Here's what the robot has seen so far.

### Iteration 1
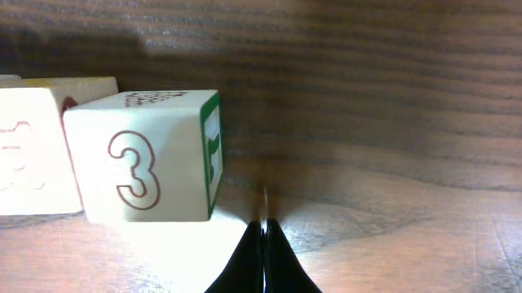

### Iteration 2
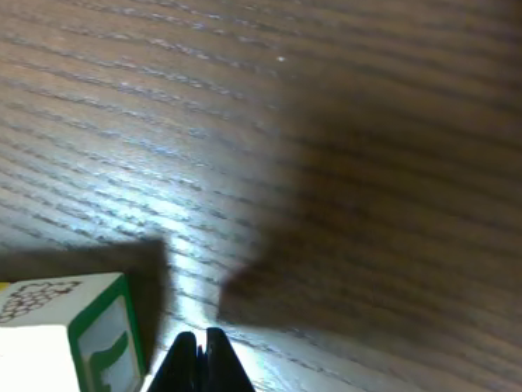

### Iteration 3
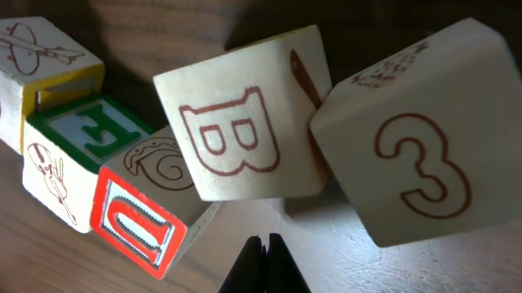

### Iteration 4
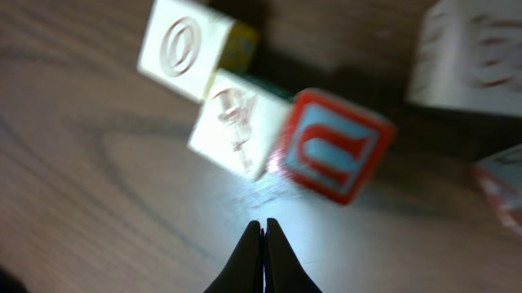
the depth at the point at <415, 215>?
0.106 metres
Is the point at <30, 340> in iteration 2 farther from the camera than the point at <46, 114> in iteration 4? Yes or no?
no
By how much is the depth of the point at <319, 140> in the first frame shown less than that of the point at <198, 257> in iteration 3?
0.044 metres
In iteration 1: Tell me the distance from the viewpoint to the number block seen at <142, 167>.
0.061 metres
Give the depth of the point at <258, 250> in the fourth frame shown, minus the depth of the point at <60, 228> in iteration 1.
-0.030 metres
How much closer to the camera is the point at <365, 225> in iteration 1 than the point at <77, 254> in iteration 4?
0.080 metres
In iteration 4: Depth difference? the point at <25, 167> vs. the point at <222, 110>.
0.088 metres
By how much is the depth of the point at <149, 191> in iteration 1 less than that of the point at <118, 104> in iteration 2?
0.036 metres
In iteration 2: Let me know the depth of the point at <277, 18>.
0.093 metres
